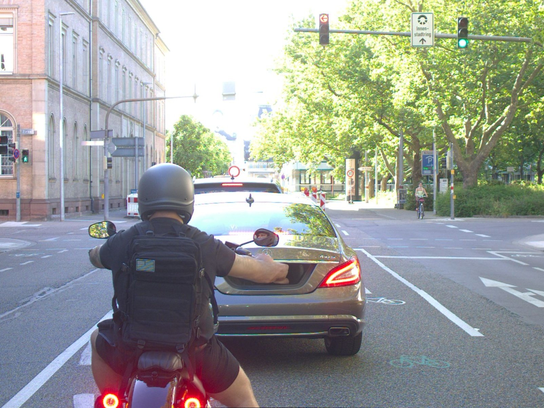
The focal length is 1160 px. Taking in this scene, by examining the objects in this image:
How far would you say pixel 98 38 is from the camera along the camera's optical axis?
194 ft

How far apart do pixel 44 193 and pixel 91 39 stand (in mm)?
12131

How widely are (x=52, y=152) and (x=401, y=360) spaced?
3960cm

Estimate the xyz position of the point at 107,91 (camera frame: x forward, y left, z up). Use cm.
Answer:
(6073, 856, 582)

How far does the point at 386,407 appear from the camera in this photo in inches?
319

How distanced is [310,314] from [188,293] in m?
4.29

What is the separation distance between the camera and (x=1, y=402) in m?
8.31

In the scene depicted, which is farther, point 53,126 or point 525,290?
point 53,126

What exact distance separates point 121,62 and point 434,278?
49545mm

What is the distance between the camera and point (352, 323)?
9240 mm

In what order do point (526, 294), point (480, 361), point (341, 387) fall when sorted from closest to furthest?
point (341, 387)
point (480, 361)
point (526, 294)

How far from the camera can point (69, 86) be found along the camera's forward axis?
51.2 metres

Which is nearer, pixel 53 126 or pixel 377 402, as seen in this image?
pixel 377 402

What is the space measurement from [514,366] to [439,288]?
23.6ft

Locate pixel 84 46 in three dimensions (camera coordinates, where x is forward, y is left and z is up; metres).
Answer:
(56.61, 9.10, 7.58)

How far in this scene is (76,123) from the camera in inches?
2113

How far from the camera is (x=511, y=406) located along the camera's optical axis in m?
8.21

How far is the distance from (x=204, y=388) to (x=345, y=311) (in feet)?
14.1

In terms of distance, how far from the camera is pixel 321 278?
921 centimetres

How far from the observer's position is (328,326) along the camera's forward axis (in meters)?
9.16

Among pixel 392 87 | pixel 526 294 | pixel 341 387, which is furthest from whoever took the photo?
pixel 392 87

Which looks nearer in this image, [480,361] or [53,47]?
[480,361]

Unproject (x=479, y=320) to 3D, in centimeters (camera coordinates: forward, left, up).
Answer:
(1335, -238, -132)
